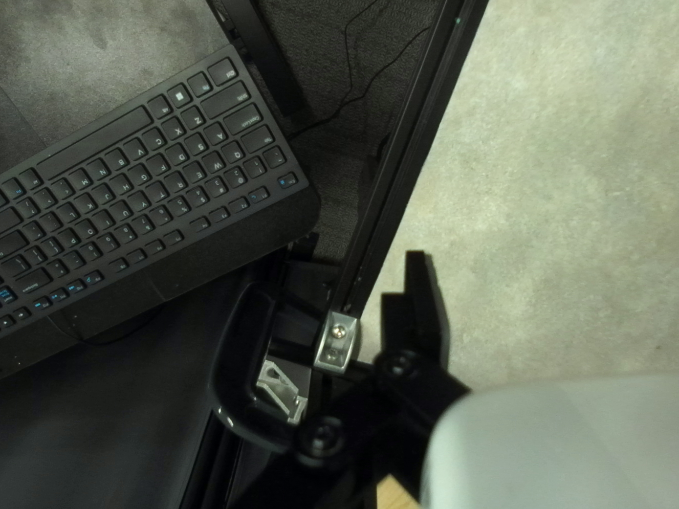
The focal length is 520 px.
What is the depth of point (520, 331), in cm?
32.7
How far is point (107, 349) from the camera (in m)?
0.841
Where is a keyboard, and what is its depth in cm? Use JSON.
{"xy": [182, 164], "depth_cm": 44.0}
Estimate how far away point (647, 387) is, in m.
0.079
